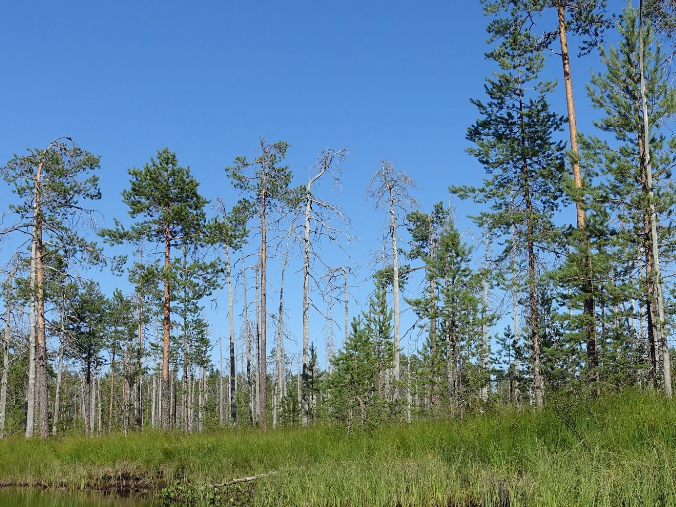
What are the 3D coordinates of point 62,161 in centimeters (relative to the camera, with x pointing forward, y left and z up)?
(3100, 1138, 381)

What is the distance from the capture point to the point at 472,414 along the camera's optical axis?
1647 cm

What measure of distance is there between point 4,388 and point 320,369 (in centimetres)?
2084

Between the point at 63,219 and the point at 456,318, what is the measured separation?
17315 mm

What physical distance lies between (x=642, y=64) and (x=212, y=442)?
14.8m

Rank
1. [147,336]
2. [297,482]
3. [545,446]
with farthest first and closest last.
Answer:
1. [147,336]
2. [297,482]
3. [545,446]

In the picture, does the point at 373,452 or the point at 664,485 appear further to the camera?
the point at 373,452

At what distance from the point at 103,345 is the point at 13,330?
2031 cm

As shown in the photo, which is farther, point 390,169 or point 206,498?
point 390,169

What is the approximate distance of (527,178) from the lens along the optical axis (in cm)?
2428

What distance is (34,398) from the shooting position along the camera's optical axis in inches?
1210

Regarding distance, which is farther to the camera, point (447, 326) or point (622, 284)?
point (447, 326)

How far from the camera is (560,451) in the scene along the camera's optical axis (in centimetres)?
1068

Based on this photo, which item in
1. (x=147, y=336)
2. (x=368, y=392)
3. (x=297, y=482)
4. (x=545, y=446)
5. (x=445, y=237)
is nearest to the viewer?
(x=545, y=446)

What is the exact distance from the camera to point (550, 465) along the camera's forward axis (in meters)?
10.1

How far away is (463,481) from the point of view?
12.1 meters

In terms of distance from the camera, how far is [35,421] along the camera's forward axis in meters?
31.1

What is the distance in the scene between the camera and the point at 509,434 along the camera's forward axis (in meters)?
12.5

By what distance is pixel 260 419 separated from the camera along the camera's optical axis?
32.6 metres

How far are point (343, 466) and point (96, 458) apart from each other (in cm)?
1060

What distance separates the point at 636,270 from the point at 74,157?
75.4ft

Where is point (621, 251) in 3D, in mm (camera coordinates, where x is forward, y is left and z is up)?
(19836, -8284, 47)

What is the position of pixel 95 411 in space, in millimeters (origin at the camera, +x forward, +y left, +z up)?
(60988, 19971, -13197)
